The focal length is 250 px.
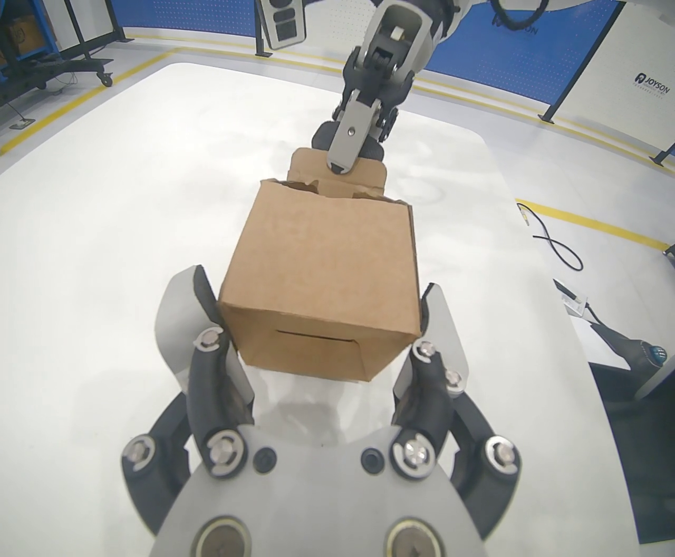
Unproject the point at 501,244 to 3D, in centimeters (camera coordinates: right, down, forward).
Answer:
(20.0, -4.3, 27.6)

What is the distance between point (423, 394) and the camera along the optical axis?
75mm

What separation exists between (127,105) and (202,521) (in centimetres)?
48.0

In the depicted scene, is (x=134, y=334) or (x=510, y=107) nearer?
(x=134, y=334)

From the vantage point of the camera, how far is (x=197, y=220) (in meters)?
0.228

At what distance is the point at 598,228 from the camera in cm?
142.5

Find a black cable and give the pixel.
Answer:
[554,245]

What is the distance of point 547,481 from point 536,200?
190.1 cm

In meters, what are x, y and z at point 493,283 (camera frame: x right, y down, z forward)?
(0.166, 0.001, 0.239)

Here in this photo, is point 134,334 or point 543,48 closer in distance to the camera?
point 134,334

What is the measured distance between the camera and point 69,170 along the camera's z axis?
24.2 cm

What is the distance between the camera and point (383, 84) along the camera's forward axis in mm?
166

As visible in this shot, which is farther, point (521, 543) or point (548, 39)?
point (548, 39)

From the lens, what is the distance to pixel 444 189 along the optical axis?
32.4 centimetres

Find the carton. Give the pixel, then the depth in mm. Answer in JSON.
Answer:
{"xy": [322, 270], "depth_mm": 105}

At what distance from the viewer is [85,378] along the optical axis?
142mm

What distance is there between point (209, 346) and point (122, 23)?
401.6cm

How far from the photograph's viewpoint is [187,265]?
199mm

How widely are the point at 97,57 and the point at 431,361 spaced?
11.771 feet
